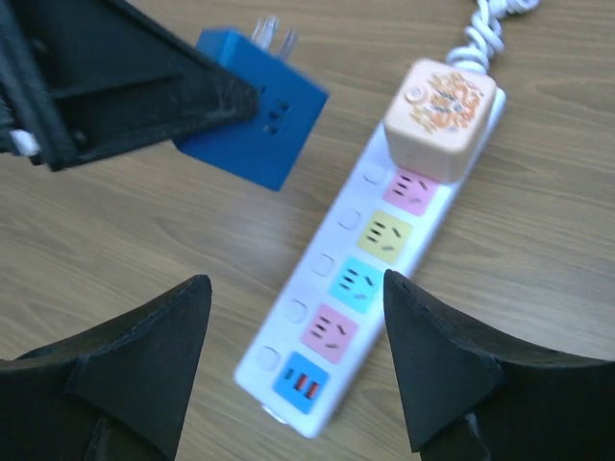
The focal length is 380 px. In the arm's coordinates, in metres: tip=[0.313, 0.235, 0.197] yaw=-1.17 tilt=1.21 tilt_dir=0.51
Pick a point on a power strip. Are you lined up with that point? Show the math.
Power strip: at (336, 289)
Going straight down, the gripper lands at: (360, 317)
Offset right in the picture: about -0.017 m
Offset up in the picture: about 0.021 m
Picture right, in the arm's axes = (cos(yaw), sin(yaw)) = (cos(-1.17), sin(-1.17)) = (0.390, -0.921)
Picture up, in the arm's axes = (-sin(yaw), cos(yaw)) = (0.921, 0.390)
Move = offset right * picture right + offset up * picture up = -0.017 * (0.390, -0.921) + 0.021 * (0.921, 0.390) = (0.013, 0.024) m
Target = tip + move = (0.313, 0.235) + (0.013, 0.024) = (0.326, 0.259) m
Length of the move = sqrt(0.013^2 + 0.024^2) = 0.027 m
Lined up (within 0.02 m)? 0.027 >= 0.02, so no
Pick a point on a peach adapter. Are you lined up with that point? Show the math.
Peach adapter: at (444, 107)
Going straight down, the gripper lands at: (360, 317)
Offset right in the picture: about 0.071 m
Offset up in the picture: about 0.120 m
Picture right, in the arm's axes = (cos(yaw), sin(yaw)) = (cos(-1.17), sin(-1.17)) = (0.390, -0.921)
Picture up, in the arm's axes = (-sin(yaw), cos(yaw)) = (0.921, 0.390)
Move = offset right * picture right + offset up * picture up = 0.071 * (0.390, -0.921) + 0.120 * (0.921, 0.390) = (0.138, -0.019) m
Target = tip + move = (0.313, 0.235) + (0.138, -0.019) = (0.451, 0.216) m
Length of the move = sqrt(0.138^2 + (-0.019)^2) = 0.139 m
Lined up (within 0.02 m)? 0.139 >= 0.02, so no
